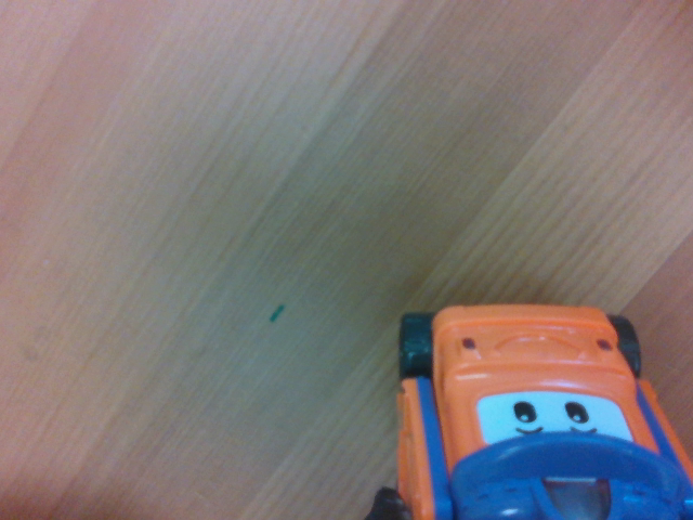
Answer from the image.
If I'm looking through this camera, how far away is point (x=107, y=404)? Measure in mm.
159 millimetres
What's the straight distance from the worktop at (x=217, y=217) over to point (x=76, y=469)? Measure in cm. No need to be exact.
7 centimetres
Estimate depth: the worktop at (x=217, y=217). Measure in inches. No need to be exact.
6 inches
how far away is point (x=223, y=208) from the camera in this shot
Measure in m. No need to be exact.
0.15 metres
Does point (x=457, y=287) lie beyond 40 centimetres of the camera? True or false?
False
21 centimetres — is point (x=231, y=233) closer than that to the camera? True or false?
True
